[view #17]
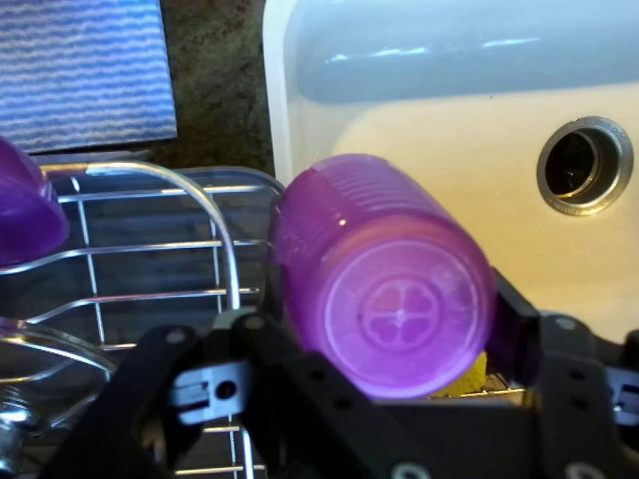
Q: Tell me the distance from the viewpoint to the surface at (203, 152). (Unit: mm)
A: 316 mm
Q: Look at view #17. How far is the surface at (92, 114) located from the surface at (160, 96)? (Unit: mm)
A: 45 mm
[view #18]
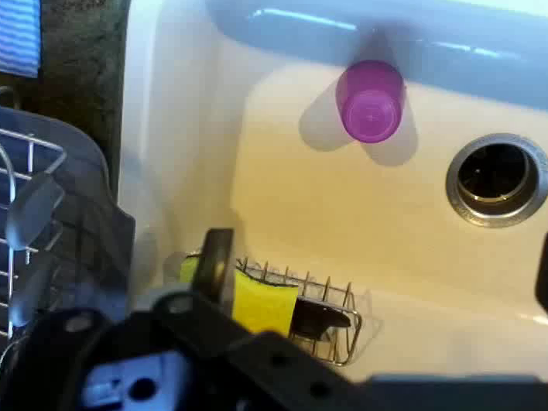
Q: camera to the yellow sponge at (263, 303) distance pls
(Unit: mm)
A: 549 mm
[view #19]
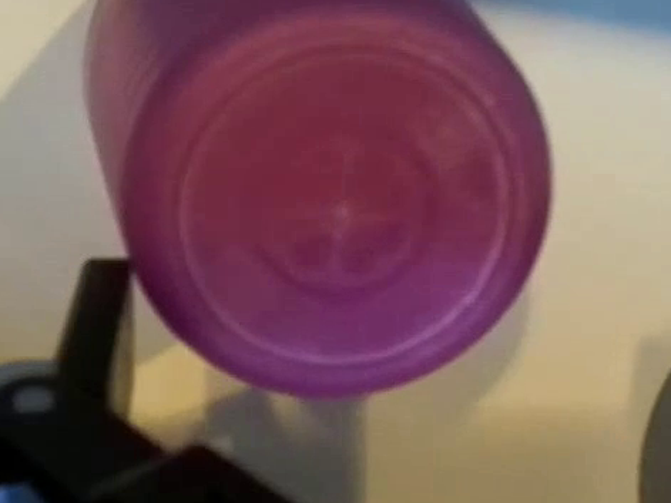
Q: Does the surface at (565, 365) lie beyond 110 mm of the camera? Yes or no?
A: yes
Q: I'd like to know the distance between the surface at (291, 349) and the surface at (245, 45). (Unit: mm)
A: 40 mm
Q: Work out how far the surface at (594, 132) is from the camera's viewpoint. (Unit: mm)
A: 228 mm
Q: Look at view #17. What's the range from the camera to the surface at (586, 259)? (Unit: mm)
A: 617 mm
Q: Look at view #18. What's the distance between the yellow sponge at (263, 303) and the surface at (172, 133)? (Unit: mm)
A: 185 mm
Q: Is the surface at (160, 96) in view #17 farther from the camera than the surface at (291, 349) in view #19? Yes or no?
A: yes
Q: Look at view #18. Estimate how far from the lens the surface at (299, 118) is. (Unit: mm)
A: 641 mm
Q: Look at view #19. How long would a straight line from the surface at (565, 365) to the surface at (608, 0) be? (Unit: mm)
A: 83 mm
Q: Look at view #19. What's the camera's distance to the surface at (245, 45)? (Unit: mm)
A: 125 mm
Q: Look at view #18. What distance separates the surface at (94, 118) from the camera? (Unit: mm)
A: 446 mm
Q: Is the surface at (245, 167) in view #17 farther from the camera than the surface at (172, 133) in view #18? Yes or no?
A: no
